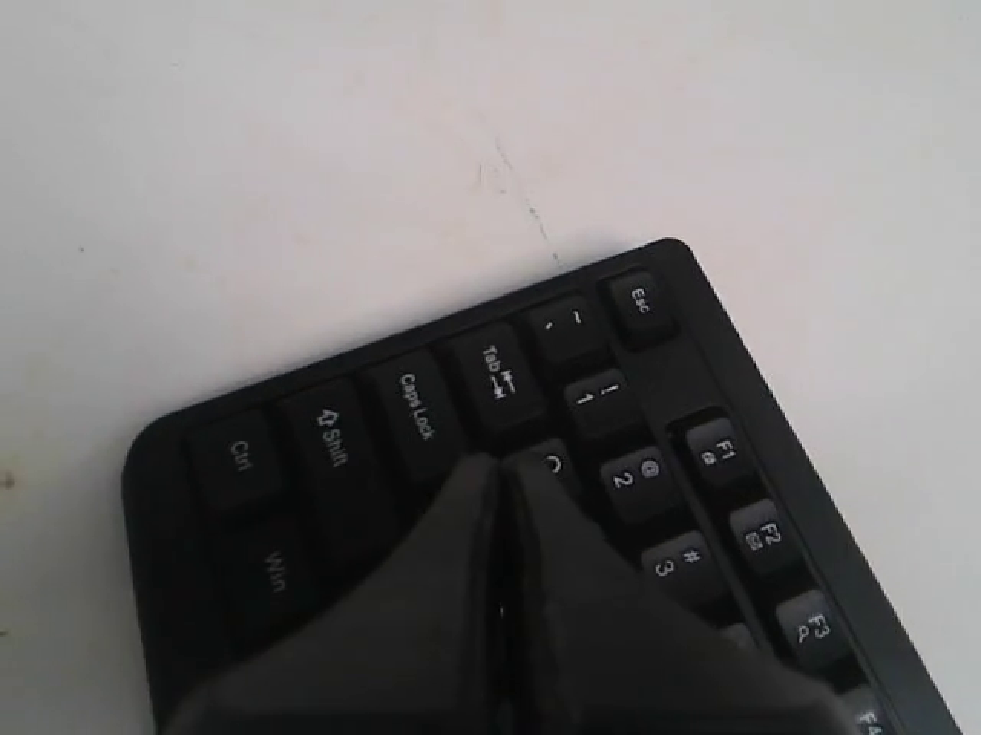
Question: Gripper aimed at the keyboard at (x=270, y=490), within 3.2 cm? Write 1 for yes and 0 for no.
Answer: 0

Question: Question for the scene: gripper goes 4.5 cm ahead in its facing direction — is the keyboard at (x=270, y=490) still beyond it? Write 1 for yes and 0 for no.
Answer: 0

